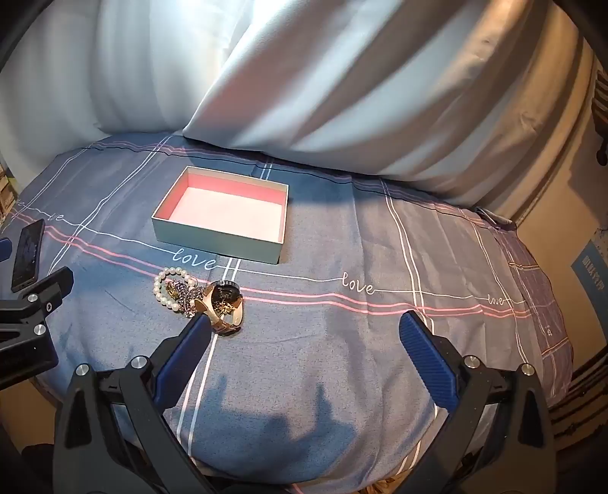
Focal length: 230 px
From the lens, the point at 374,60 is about 0.30 meters away.
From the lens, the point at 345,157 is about 0.49 meters away.
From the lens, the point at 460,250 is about 0.49 meters away.
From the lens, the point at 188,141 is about 0.53 meters away.
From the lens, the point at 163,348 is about 0.07 meters away.
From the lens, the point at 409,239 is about 0.46 meters away.
